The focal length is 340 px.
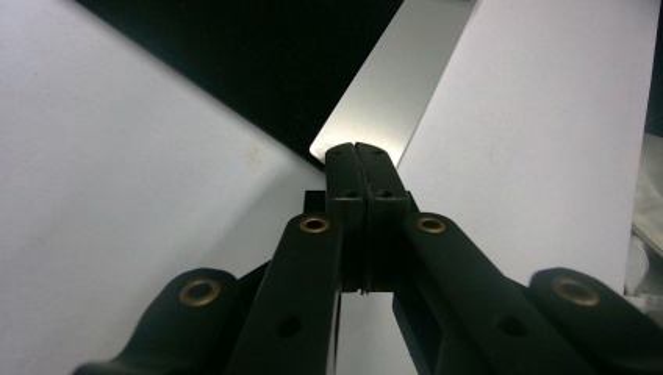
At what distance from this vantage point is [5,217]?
77mm

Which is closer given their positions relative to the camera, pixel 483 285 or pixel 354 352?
pixel 483 285

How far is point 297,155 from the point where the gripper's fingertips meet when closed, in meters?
0.017

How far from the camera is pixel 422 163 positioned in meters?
0.128

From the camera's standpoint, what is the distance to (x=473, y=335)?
0.123 feet

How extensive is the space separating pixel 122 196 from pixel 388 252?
6.9 centimetres

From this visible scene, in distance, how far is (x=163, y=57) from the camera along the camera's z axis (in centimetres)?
9.8

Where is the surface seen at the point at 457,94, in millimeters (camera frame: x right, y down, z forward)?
(53, -40, 144)

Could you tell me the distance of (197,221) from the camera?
9.3 centimetres

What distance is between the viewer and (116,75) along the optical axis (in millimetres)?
94

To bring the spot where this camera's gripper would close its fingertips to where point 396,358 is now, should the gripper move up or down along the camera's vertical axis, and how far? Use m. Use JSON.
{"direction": "down", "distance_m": 0.057}

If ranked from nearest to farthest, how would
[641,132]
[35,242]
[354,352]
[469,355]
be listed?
[469,355], [35,242], [354,352], [641,132]

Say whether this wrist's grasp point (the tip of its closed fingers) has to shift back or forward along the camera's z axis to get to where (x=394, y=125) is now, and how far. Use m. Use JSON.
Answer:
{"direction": "forward", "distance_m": 0.019}

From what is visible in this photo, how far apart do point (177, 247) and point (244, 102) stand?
0.152 ft

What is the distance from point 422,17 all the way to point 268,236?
11.7 centimetres

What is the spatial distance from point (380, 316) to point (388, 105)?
75 mm

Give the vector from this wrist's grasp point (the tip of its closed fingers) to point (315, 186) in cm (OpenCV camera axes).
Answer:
(-1.0, 0.4, 0.1)

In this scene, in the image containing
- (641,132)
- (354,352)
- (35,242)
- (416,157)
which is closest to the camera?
(35,242)

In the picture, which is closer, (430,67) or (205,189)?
(205,189)

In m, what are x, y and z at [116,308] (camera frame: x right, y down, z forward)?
(-0.052, 0.029, 0.081)

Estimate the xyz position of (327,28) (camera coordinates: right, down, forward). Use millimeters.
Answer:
(-2, -57, 122)

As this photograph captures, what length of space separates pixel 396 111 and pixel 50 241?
0.365 ft

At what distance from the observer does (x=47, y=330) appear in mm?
75

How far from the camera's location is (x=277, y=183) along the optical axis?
0.341ft

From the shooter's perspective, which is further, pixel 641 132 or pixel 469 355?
pixel 641 132

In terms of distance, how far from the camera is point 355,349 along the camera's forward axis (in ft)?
0.328

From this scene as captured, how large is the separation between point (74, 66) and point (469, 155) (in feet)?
0.445
